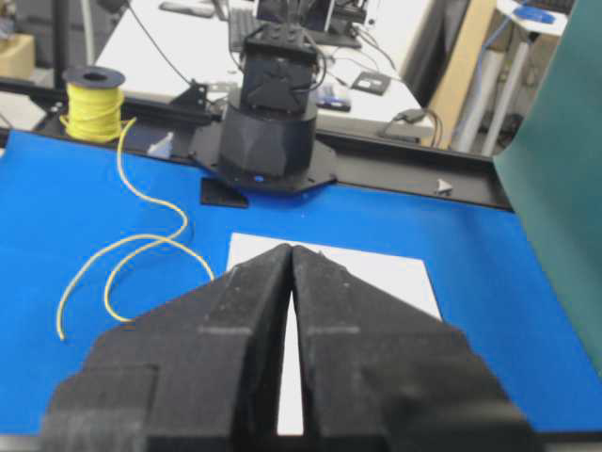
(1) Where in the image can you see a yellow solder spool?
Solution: (x=92, y=104)
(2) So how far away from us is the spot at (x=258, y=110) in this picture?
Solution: Roughly 723 millimeters
